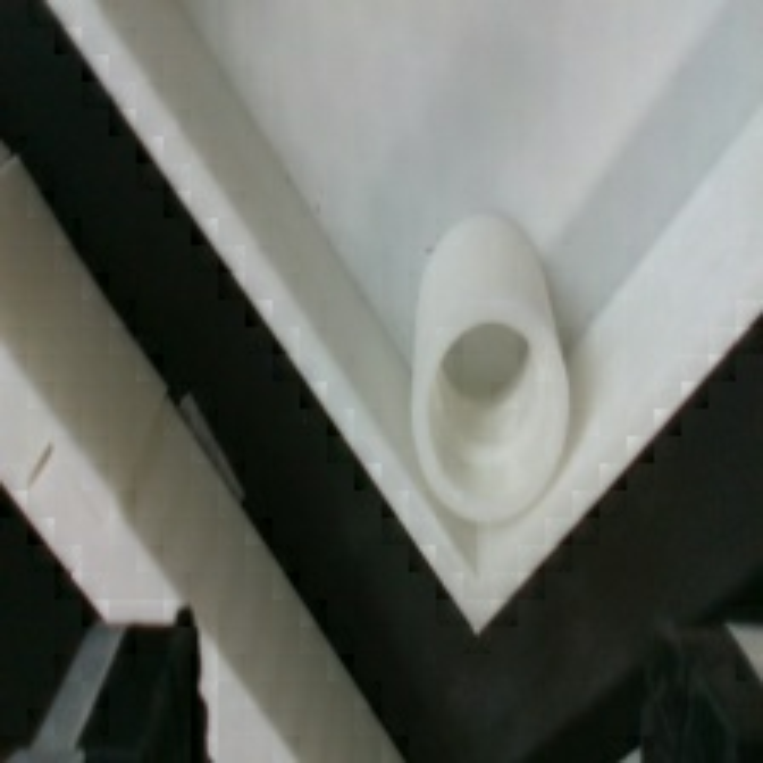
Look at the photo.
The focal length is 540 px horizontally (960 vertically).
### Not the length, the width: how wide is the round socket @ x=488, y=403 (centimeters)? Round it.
About 3 cm

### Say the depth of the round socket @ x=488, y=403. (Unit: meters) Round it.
About 0.13 m

